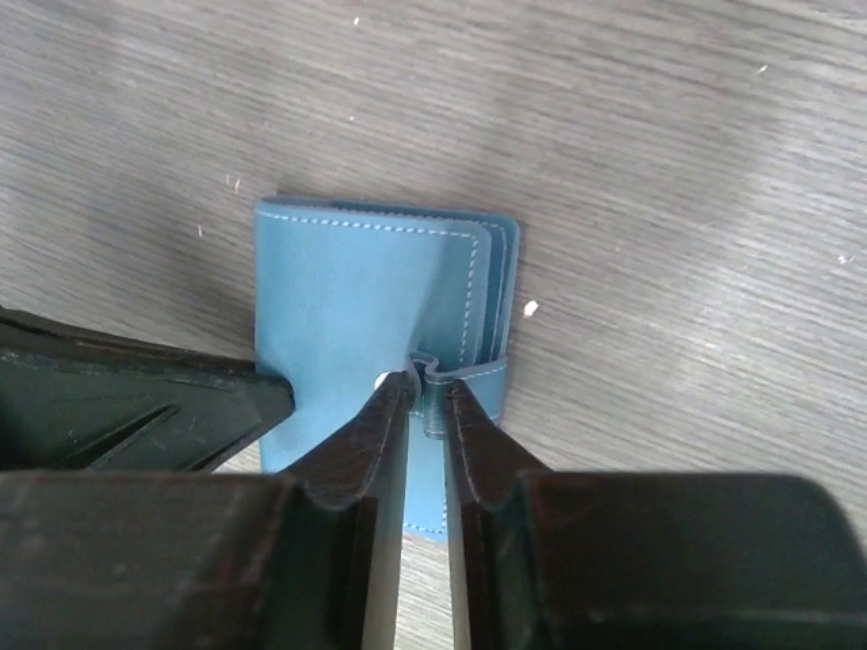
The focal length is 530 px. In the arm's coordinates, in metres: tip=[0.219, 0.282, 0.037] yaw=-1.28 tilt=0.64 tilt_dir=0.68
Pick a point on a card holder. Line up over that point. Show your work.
Card holder: pixel (371, 290)
Where the gripper would land: (426, 386)
Offset right in the image ≈ -0.019 m
Offset up in the image ≈ 0.025 m
Image right, in the arm's axes = (cos(yaw), sin(yaw)) = (cos(-1.28), sin(-1.28)) = (0.287, -0.958)
Image up, in the arm's axes = (-sin(yaw), cos(yaw)) = (0.958, 0.287)
Move = offset right × image right + offset up × image up = -0.019 × (0.287, -0.958) + 0.025 × (0.958, 0.287) = (0.018, 0.025) m
New position = tip + move = (0.219, 0.282) + (0.018, 0.025) = (0.237, 0.307) m
Length of the move = √(0.018² + 0.025²) = 0.031 m
Lined up before the move (within 0.02 m)? 0.031 ≥ 0.02, so no
